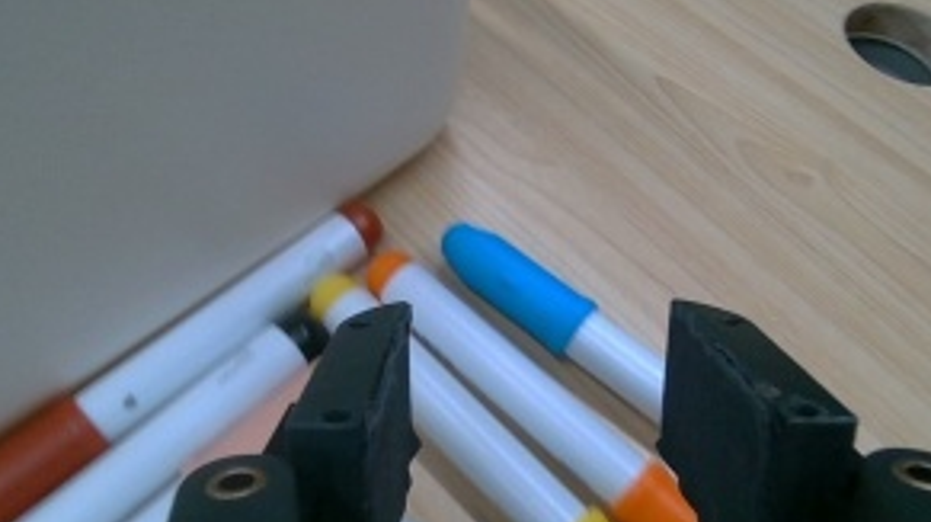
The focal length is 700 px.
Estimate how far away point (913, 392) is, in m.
0.197
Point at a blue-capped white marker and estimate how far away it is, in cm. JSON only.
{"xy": [510, 280], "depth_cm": 18.7}
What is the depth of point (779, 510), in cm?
7.0
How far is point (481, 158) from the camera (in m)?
0.227
